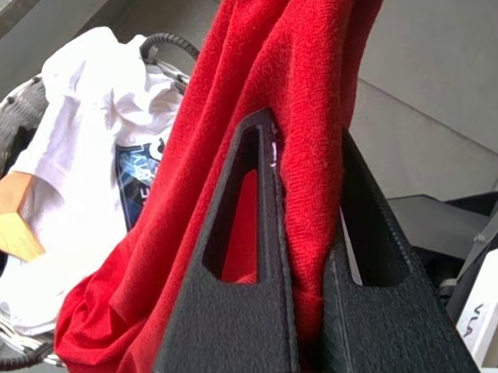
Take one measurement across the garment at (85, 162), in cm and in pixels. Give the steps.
Actual size ~ 36.9 cm
Opposite edges: (28, 334), (125, 44)
Size in pixels = sqrt((125 - 28)**2 + (334 - 44)**2) = 306 px
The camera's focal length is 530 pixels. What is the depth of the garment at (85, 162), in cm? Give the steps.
Depth = focal length * actual size / size in pixels = 530 * 36.9 / 306 = 63.9 cm
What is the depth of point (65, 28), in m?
0.994
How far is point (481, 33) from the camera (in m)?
1.188
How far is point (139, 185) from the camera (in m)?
0.642
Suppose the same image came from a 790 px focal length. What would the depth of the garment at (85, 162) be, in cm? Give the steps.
Depth = focal length * actual size / size in pixels = 790 * 36.9 / 306 = 95.3 cm
